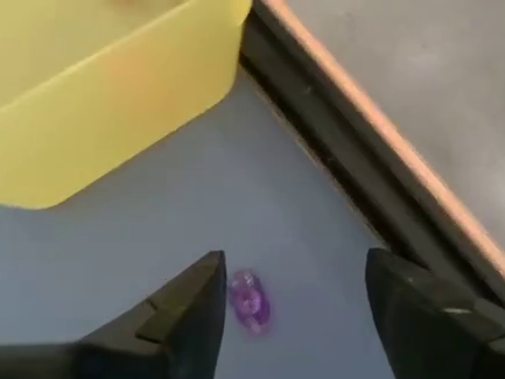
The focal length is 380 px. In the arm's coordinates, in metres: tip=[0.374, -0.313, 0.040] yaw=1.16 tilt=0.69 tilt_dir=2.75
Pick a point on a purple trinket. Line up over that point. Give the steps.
Purple trinket: pixel (247, 300)
Where the gripper would land: (286, 290)
Offset right in the picture ≈ -0.015 m
Offset up in the picture ≈ -0.003 m
Picture right, in the arm's axes = (cos(yaw), sin(yaw)) = (cos(1.16), sin(1.16)) = (0.399, 0.917)
Picture up, in the arm's axes = (-sin(yaw), cos(yaw)) = (-0.917, 0.399)
Move = offset right * picture right + offset up * picture up = -0.015 * (0.399, 0.917) + (-0.003) * (-0.917, 0.399) = (-0.003, -0.015) m
Goal = tip + move = (0.374, -0.313) + (-0.003, -0.015) = (0.371, -0.328) m
Length of the move = sqrt((-0.003)^2 + (-0.015)^2) = 0.015 m
Lined up before the move (within 0.02 m)? 0.015 < 0.02, so yes
